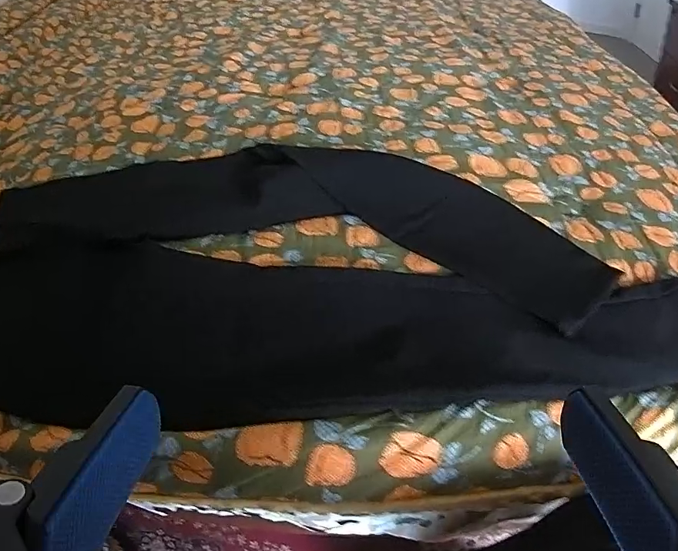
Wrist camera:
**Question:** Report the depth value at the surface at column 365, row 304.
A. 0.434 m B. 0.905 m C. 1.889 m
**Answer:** A.

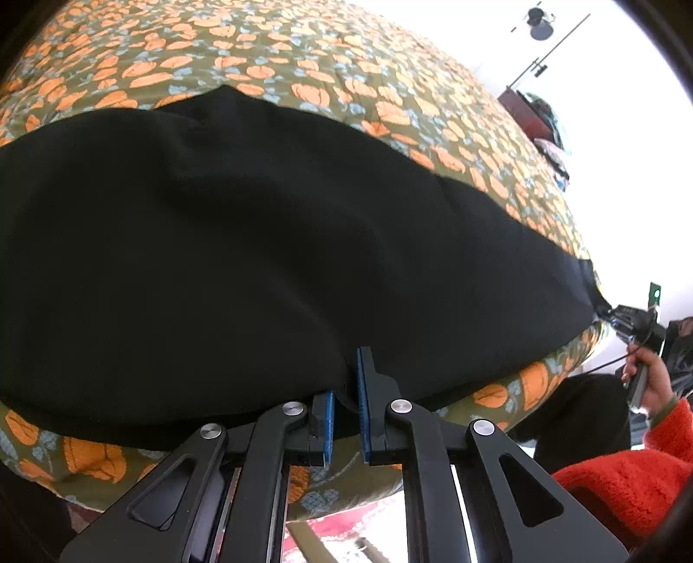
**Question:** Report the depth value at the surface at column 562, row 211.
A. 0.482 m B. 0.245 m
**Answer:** A.

